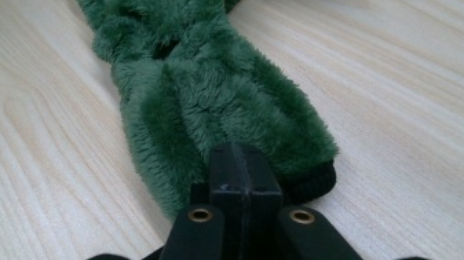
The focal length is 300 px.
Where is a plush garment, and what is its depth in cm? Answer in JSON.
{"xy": [208, 96], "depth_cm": 10.9}
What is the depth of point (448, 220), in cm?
10.3
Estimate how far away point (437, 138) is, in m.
0.117
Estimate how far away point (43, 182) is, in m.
0.129
